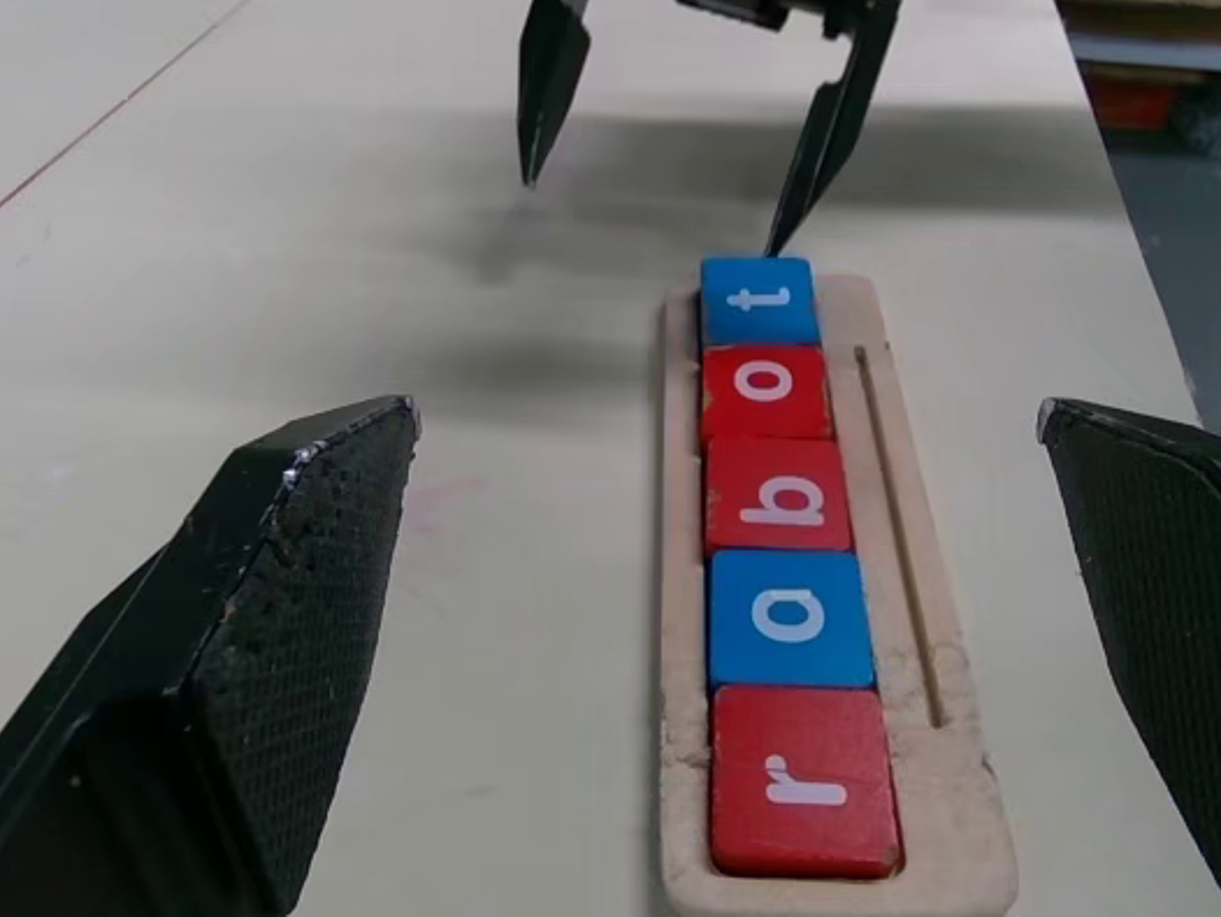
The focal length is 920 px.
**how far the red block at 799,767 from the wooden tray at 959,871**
3.0 centimeters.

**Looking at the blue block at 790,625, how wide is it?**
3.1 centimeters.

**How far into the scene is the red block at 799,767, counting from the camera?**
16.0 centimeters.

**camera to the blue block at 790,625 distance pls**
18.0 centimeters.

